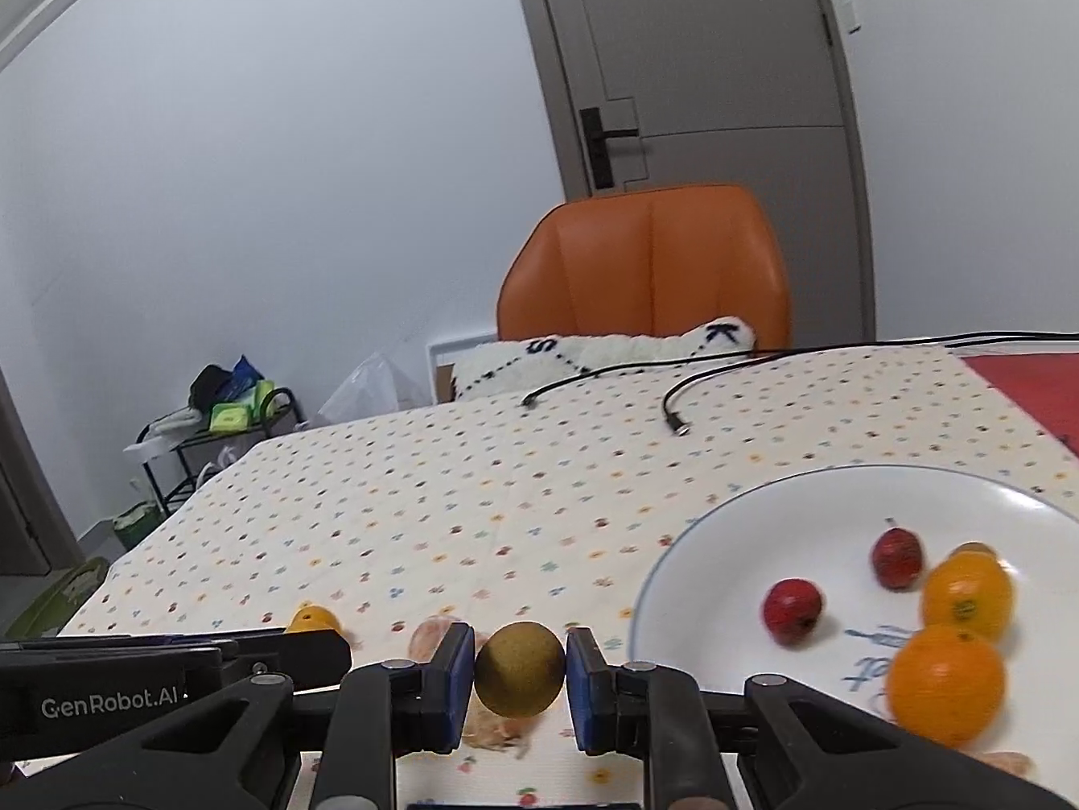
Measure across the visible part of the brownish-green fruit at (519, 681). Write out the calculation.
Actual size ≈ 2.2 cm
Opposite edges: (519, 622), (519, 719)
Size in pixels = 719 - 622 = 97 px
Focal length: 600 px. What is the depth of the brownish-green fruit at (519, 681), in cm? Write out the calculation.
Depth = focal length × actual size / size in pixels = 600 × 2.2 / 97 = 13.6 cm
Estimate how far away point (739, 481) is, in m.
0.337
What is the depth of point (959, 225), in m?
0.960
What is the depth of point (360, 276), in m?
1.727
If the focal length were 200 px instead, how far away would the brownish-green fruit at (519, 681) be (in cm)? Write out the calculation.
Depth = focal length × actual size / size in pixels = 200 × 2.2 / 97 = 4.5 cm
